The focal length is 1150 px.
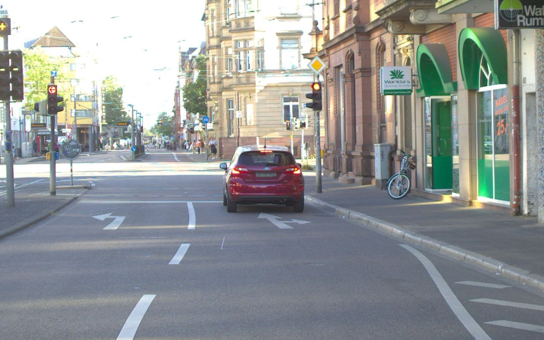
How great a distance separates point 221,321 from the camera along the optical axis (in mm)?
9923

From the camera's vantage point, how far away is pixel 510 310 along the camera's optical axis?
10.6 meters

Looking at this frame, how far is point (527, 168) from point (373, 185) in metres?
14.3

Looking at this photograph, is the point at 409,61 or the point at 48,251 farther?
the point at 409,61

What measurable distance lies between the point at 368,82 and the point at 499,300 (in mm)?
24693

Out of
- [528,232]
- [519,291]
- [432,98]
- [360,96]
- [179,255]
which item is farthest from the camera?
[360,96]

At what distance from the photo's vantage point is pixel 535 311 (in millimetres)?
10553

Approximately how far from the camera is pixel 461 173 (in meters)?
27.3

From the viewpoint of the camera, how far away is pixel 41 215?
23289mm

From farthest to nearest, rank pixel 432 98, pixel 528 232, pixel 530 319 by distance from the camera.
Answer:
pixel 432 98, pixel 528 232, pixel 530 319

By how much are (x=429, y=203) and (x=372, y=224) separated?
4.56 meters

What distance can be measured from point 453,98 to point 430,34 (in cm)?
160

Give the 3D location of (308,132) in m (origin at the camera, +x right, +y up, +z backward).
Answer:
(2.36, 2.40, -73.69)

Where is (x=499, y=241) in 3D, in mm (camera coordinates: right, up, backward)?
(3325, -1034, -16874)

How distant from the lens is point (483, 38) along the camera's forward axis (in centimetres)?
2211

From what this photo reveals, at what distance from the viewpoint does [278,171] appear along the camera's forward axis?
80.8 ft

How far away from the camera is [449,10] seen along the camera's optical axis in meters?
20.6

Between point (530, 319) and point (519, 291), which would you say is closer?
point (530, 319)

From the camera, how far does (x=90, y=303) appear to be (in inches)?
430

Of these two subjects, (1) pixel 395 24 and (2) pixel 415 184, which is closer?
(2) pixel 415 184

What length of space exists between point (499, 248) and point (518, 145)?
5992 mm

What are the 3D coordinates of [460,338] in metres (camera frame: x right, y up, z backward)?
(1.47, -1.31, -9.05)

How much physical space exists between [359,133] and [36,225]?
1901 cm
